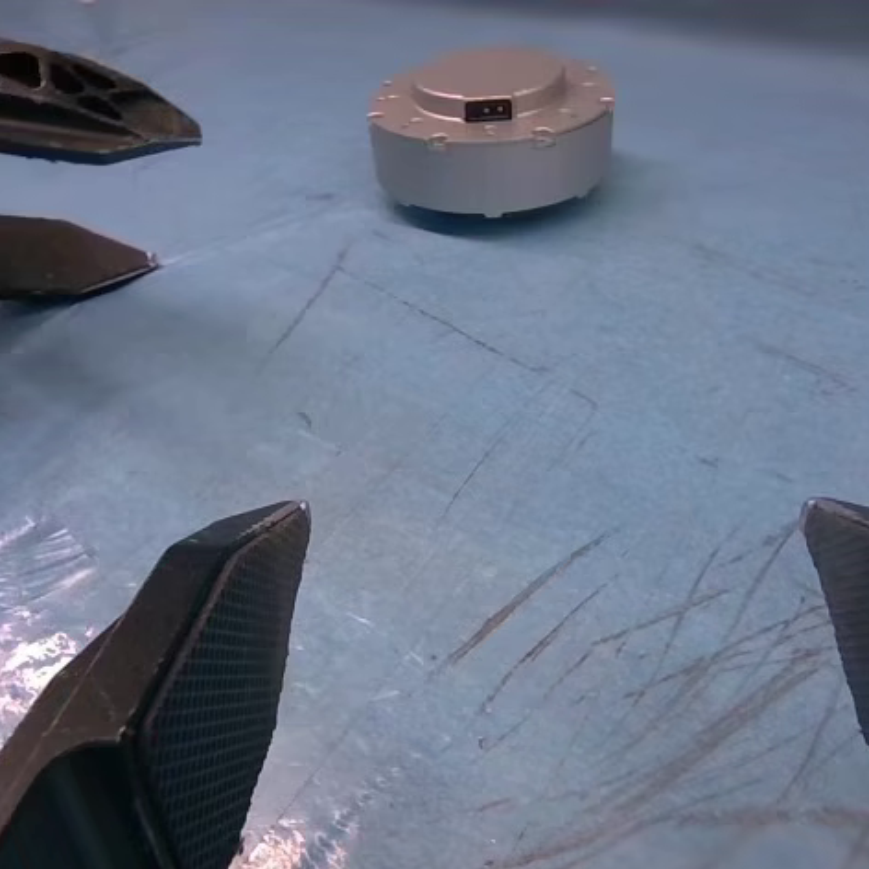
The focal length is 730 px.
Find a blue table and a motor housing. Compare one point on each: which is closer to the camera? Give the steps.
Blue table: at (779, 461), depth: about 18.0 cm
Motor housing: at (492, 133), depth: about 25.1 cm
Depths: 18.0 < 25.1
Closer: blue table
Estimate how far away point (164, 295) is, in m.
0.257
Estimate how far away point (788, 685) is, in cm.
13.7
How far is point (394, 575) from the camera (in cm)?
16.2
